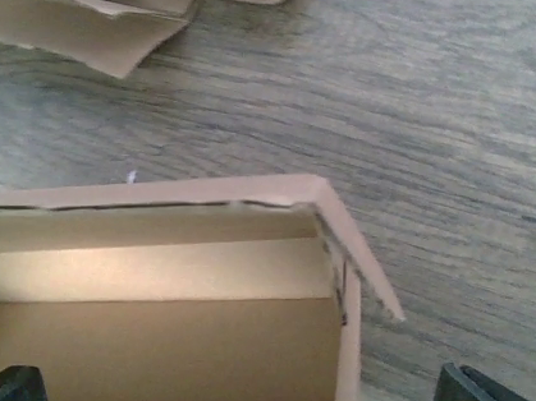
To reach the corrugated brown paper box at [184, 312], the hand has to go left.
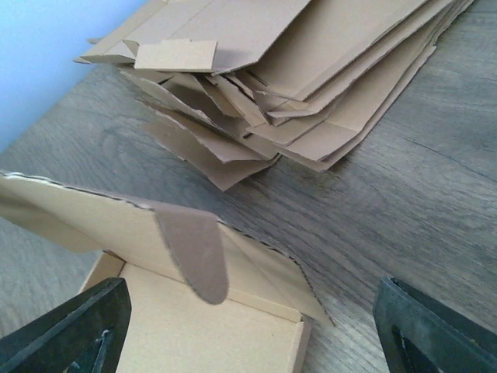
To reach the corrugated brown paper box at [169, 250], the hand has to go left.
